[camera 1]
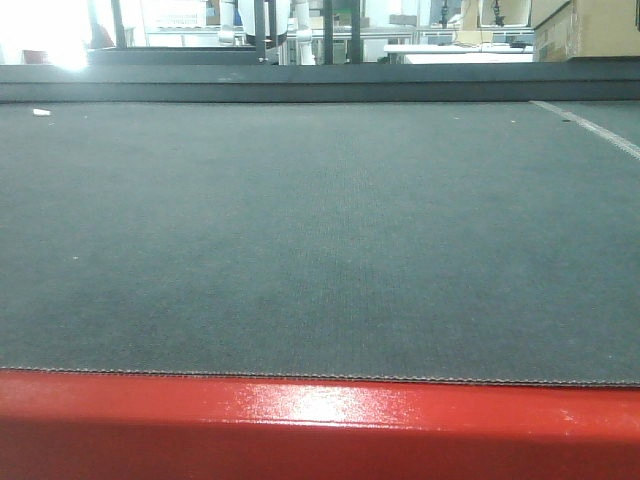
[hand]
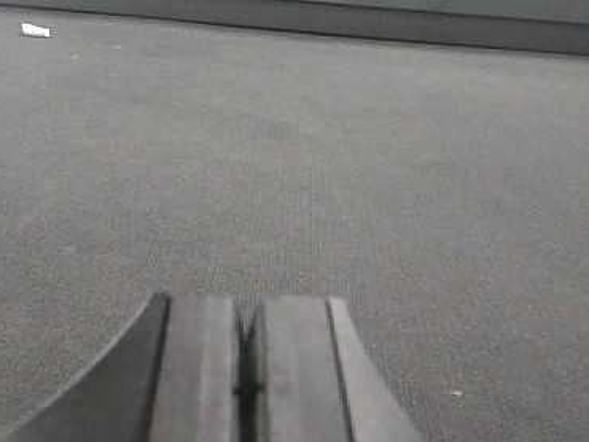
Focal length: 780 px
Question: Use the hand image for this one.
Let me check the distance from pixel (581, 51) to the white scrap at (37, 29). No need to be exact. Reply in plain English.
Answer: I get 26 inches.

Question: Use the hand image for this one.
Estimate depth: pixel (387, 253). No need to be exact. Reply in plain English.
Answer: Close to 18 inches.

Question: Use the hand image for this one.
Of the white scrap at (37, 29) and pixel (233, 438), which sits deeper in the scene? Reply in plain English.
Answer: The white scrap at (37, 29) is the more distant one.

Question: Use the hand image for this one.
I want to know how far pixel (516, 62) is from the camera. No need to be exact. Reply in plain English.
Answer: I'd say 38 inches.

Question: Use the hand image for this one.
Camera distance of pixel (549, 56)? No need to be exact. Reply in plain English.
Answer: 39 inches.

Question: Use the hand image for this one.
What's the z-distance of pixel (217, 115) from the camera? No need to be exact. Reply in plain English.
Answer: About 27 inches from the camera.

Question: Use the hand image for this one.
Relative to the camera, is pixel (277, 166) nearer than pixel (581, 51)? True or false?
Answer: True

